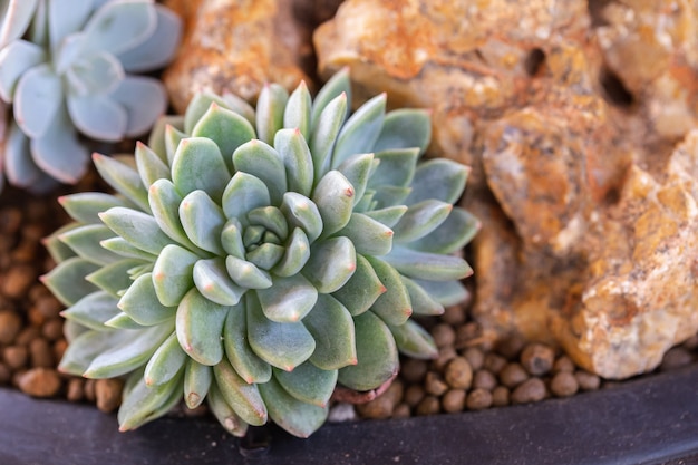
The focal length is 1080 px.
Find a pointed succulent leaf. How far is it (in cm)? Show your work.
Position in the image: (427, 264)
Opposite edges: (383, 258), (472, 272)
Size in the image = √((472 − 383)² + (272 − 258)²) = 90 px
Actual size ≈ 2.6 cm
Distance from the camera = focal length × actual size / size in the image = 1080 × 2.6 / 90 = 31.2 cm
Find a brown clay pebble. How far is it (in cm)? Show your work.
Position in the image: (40, 383)
Opposite edges: (19, 383), (59, 383)
Size in the image = 59 − 19 = 40 px
Actual size ≈ 1.2 cm
Distance from the camera = focal length × actual size / size in the image = 1080 × 1.2 / 40 = 32.4 cm
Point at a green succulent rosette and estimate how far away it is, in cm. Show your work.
Position in the image: (262, 255)
Opposite edges: (68, 322), (463, 189)
Size in the image = √((463 − 68)² + (322 − 189)²) = 417 px
Actual size ≈ 11.4 cm
Distance from the camera = focal length × actual size / size in the image = 1080 × 11.4 / 417 = 29.5 cm
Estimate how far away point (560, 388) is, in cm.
32.3
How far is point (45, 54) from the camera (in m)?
0.347
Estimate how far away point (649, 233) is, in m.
0.318
